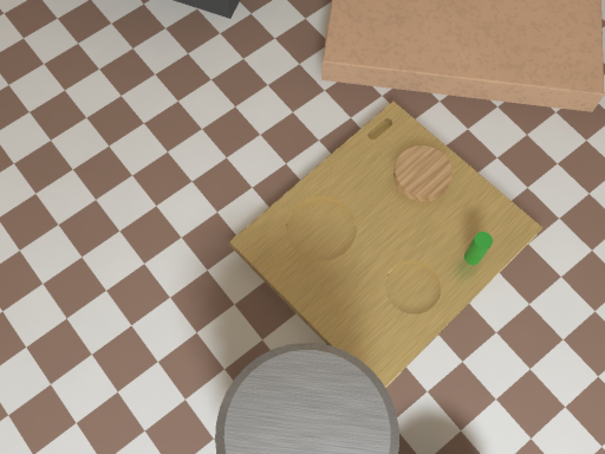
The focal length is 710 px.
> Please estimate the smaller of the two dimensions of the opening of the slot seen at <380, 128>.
0.6 cm
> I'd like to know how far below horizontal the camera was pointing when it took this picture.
67 deg
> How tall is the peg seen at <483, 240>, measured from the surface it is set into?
2.7 cm
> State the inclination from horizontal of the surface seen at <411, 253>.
0 deg
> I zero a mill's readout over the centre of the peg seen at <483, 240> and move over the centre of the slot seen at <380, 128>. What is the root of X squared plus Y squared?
10.0 cm
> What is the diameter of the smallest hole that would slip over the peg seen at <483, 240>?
1.0 cm
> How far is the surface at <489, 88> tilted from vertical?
1 deg
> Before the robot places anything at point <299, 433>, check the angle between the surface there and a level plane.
0 deg
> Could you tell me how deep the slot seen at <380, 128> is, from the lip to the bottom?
0.6 cm
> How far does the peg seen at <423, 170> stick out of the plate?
0.7 cm
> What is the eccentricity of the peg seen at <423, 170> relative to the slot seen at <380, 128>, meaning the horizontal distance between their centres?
4.1 cm
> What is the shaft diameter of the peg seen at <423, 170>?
3.5 cm
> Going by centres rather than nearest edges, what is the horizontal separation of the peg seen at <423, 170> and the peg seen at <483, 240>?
5.9 cm
